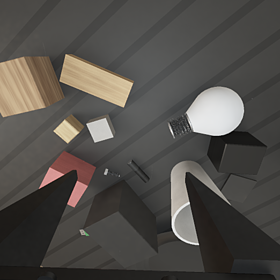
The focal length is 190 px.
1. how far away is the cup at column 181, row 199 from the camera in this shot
around 8.4 in
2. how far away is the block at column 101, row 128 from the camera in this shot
around 9.9 in
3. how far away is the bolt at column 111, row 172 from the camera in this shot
around 11.7 in
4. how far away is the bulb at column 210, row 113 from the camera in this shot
around 8.0 in
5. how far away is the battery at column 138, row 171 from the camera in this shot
around 11.4 in
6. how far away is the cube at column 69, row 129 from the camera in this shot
around 9.7 in
